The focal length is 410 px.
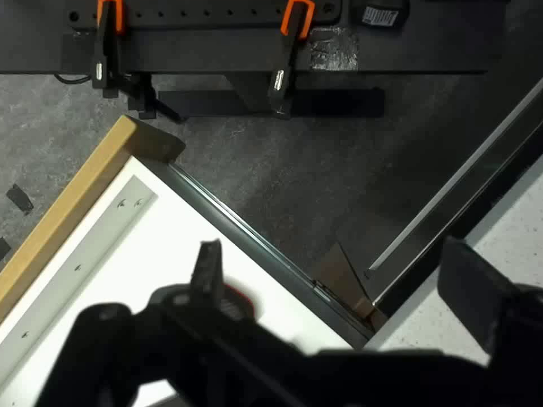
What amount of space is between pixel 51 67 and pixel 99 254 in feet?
0.70

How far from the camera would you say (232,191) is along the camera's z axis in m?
1.21

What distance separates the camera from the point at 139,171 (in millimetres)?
395

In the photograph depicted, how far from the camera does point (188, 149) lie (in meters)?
1.21

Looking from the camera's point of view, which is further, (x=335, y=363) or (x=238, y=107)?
(x=238, y=107)

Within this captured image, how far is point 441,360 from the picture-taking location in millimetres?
96

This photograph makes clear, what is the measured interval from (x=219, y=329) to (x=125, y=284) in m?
0.42

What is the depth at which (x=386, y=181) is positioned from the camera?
116.9 centimetres

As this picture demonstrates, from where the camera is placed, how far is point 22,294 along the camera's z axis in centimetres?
40.2

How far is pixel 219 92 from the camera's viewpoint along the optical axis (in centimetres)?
114.2

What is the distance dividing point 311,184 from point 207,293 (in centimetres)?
107.7

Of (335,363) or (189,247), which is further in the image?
(189,247)

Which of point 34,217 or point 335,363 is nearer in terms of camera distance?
point 335,363

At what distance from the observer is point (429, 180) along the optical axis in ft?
3.81

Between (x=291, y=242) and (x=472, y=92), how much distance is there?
2.073 ft

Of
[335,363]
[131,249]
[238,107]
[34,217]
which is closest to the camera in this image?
[335,363]

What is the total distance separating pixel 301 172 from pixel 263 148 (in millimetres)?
128

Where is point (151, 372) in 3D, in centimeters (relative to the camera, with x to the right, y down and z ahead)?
(-3.3, 4.7, 11.3)

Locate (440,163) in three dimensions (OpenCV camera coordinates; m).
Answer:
(0.458, -0.109, 1.156)

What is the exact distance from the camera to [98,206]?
1.307 feet

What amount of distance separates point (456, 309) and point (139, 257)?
387mm

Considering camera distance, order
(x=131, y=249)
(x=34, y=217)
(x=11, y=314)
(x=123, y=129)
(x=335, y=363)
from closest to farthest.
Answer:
(x=335, y=363) → (x=123, y=129) → (x=11, y=314) → (x=131, y=249) → (x=34, y=217)

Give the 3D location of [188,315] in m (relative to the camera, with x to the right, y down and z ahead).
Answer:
(-0.022, 0.029, 0.108)
